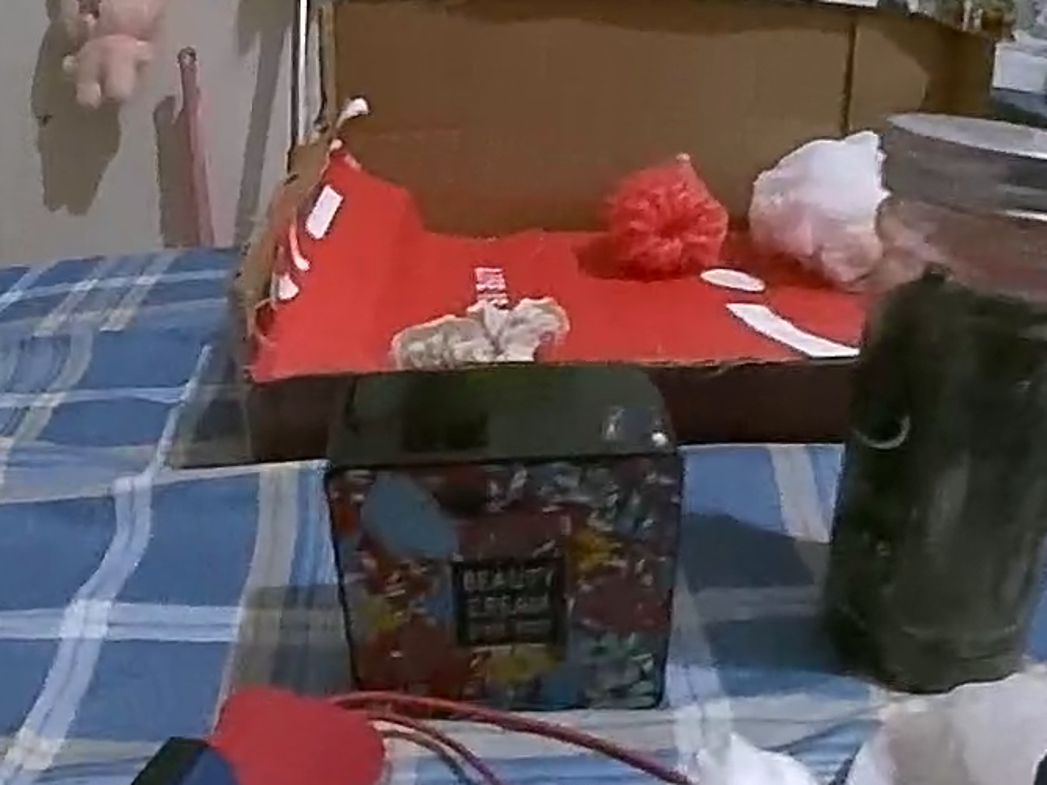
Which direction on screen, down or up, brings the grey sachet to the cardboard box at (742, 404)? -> up
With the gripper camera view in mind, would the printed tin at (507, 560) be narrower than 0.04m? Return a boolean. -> false
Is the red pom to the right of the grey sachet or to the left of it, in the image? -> left
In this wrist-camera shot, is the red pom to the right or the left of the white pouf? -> left
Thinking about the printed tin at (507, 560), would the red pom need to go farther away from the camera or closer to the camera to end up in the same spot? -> closer
